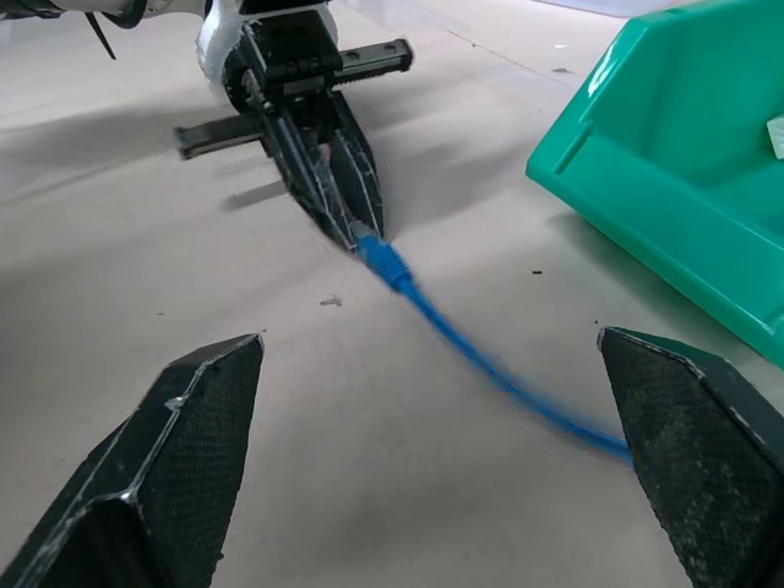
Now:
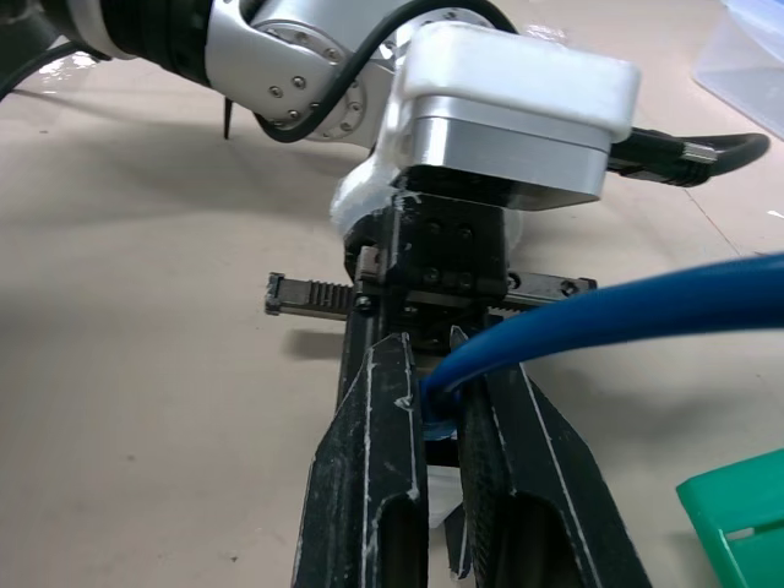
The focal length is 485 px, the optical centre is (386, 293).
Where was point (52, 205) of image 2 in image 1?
out of view
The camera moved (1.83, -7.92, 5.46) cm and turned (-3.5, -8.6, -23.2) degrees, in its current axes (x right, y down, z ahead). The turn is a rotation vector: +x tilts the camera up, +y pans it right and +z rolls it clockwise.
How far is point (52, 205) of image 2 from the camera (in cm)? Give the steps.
Match in image 1: out of view, so can't triangulate
Depth by eye ~ 20.5 cm
